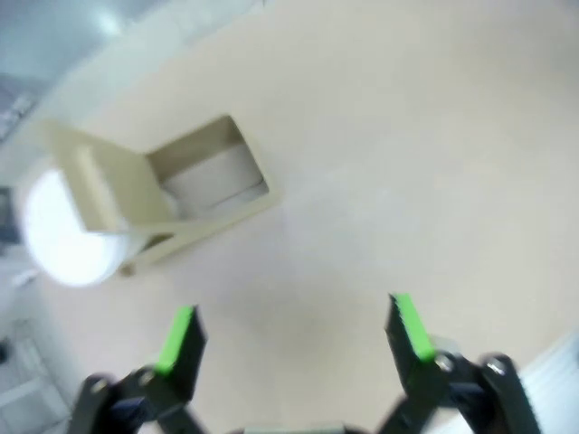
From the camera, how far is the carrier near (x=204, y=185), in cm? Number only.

37.5

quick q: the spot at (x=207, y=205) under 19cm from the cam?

nope

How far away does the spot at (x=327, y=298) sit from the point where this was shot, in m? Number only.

0.359

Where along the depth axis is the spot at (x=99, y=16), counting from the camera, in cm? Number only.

140.2

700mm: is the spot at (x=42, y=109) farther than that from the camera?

yep

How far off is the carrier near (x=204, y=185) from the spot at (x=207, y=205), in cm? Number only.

2.4

